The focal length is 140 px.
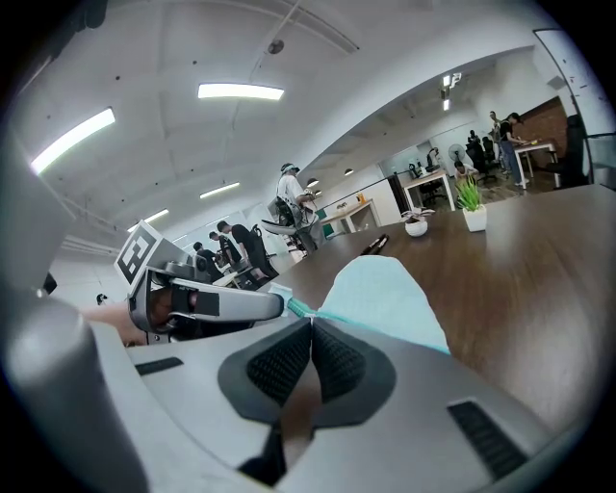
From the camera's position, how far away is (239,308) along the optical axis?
11.2 cm

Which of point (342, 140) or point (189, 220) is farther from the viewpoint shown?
point (189, 220)

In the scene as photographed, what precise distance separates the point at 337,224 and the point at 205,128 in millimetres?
3697

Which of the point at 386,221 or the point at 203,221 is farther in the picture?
the point at 203,221

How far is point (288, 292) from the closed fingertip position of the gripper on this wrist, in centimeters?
3.9

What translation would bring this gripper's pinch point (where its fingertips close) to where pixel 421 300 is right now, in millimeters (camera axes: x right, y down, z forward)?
(151, 18, 53)

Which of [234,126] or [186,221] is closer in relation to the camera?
[234,126]

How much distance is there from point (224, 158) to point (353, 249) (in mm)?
4688

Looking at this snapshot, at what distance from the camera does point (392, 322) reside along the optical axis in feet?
0.506

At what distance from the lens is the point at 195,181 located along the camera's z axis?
3.550 m

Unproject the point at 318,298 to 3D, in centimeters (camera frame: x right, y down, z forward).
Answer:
(1.4, 12.0, 32.8)

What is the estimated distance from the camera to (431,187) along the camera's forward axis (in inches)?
110.43

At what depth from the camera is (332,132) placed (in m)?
2.481

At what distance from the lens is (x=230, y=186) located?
3.721 meters

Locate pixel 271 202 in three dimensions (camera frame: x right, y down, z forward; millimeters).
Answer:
(-1538, -1706, 5289)

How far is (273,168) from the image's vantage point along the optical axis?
4.228m

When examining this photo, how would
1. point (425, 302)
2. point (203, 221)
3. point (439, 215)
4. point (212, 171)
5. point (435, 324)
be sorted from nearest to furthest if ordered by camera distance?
point (435, 324) < point (425, 302) < point (439, 215) < point (212, 171) < point (203, 221)

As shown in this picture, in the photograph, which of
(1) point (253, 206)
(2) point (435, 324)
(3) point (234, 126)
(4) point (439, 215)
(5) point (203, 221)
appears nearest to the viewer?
(2) point (435, 324)

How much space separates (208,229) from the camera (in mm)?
4445

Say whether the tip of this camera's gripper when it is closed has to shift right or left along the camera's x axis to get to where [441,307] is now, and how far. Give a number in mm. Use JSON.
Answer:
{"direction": "right", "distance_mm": 178}

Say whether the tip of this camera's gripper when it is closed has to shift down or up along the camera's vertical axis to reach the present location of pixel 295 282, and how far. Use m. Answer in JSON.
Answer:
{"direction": "down", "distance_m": 0.069}

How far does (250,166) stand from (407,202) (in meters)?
4.904

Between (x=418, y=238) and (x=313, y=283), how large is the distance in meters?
0.326

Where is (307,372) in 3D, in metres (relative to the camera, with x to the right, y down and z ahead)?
(-0.006, 0.166, 0.158)

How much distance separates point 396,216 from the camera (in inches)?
96.42

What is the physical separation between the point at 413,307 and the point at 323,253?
1.668 ft

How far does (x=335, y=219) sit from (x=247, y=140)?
3359 millimetres
